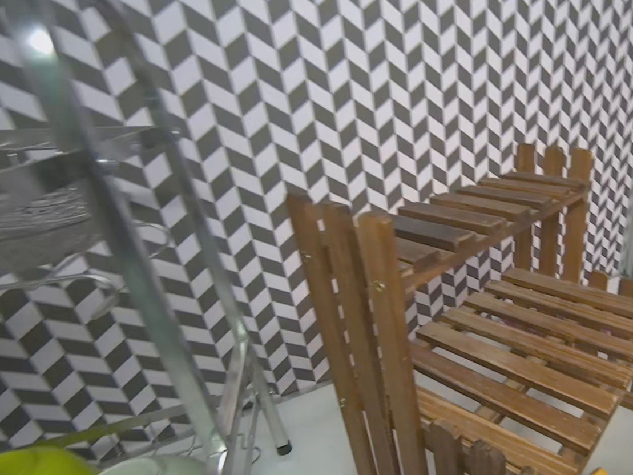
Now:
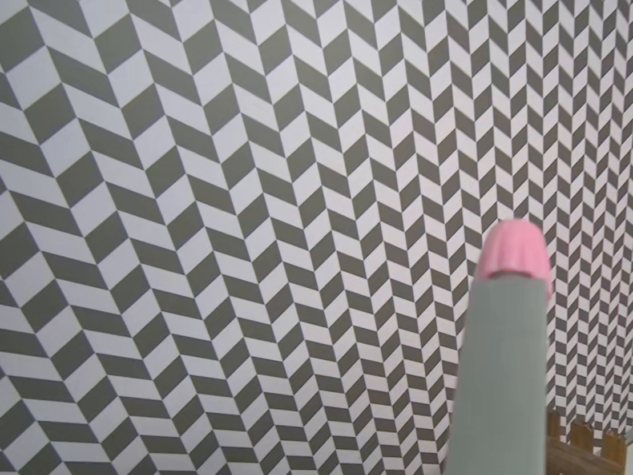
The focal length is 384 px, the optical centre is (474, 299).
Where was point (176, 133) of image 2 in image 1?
out of view
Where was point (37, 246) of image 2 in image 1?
out of view
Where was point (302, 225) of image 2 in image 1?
out of view
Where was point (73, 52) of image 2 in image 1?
out of view
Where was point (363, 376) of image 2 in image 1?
[361, 126]
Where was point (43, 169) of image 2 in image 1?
out of view
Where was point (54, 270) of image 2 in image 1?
out of view
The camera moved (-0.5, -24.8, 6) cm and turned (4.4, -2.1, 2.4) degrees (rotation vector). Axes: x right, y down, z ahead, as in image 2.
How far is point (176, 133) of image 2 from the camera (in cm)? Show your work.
Match in image 1: out of view, so can't triangulate
Depth by eye ≈ 29.7 cm
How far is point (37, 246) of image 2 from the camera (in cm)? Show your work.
Match in image 1: out of view, so can't triangulate
Depth by eye ≈ 27.6 cm
